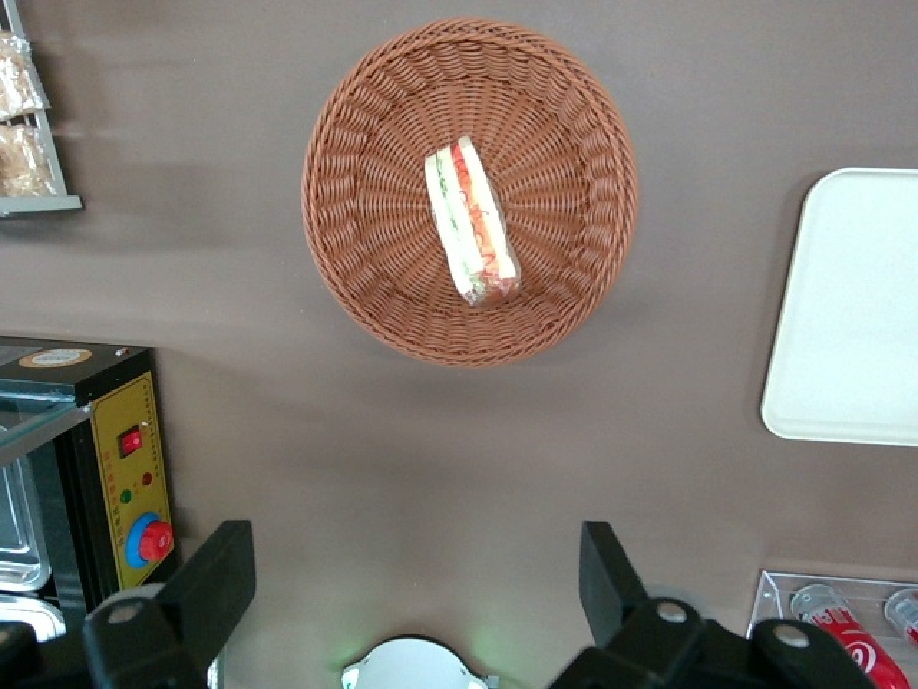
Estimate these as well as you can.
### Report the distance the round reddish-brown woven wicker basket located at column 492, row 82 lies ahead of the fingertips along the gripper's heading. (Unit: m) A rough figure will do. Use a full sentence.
Moving straight along its axis, the tool tip reaches the level of the round reddish-brown woven wicker basket located at column 492, row 82 after 0.37 meters.

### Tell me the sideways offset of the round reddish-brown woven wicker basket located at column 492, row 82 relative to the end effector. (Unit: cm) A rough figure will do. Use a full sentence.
The lateral offset of the round reddish-brown woven wicker basket located at column 492, row 82 from the gripper fingertips is 4 centimeters to the right.

